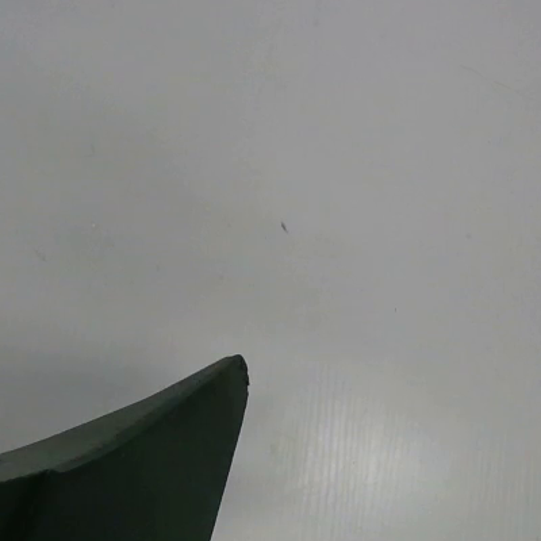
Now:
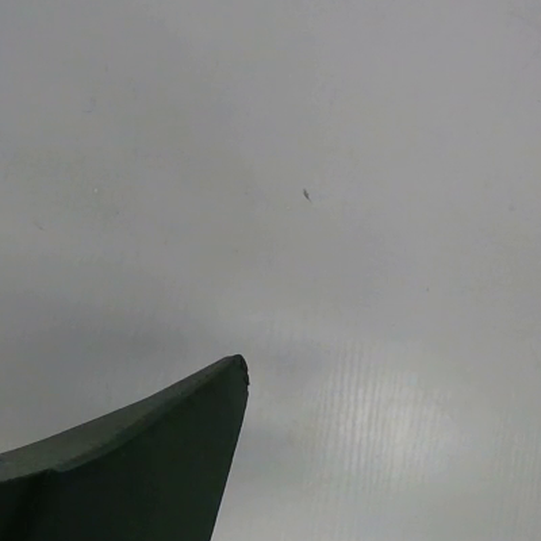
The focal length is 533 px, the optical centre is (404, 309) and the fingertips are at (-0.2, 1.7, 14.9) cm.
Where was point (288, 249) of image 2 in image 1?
[267, 274]
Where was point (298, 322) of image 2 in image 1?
[276, 339]
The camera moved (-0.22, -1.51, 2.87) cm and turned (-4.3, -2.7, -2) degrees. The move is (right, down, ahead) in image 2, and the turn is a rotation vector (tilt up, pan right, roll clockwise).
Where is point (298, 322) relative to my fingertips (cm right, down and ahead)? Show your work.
Match in image 1: (276, 339)
Lens distortion: small
With the camera's turn undone = (276, 339) rotated by (4.3, 2.7, 2) degrees = (302, 295)
Shift in y = 295 − 322 = -27 px
Pixels from centre = 295 − 309 = -14 px
Depth = (focal length × move down − pixels from centre × move ahead) / shift = (533 × (-1.51) − (-14) × 2.87) / (-27) = (-804.83 − (-40.18)) / (-27) = -764.65 / (-27) = 28.3 cm
Right of the camera = (x − centre x) × depth / focal length = (298 − 404) × 28.3 / 533 = -5.6 cm
Down from the camera = (y − centre y) × depth / focal length = (322 − 309) × 28.3 / 533 = 0.7 cm
From the fingertips = (right, down, depth) − fingertips = (-5.6, 0.7, 28.3) − (-0.2, 1.7, 14.9) = (-5.4, -1.0, 13.4) cm
Between the fingers? no
